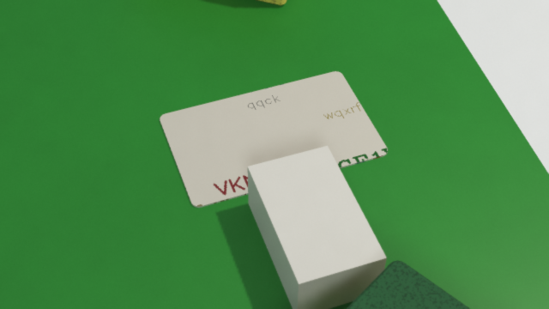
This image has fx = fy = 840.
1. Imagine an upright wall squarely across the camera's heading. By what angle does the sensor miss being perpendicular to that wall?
41°
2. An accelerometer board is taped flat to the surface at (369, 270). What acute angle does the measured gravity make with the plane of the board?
0°
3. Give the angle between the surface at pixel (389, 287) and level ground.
0°
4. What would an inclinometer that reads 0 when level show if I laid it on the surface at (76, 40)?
0°
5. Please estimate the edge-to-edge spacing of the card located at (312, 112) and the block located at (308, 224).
0.004m
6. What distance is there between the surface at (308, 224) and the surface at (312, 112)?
0.080m
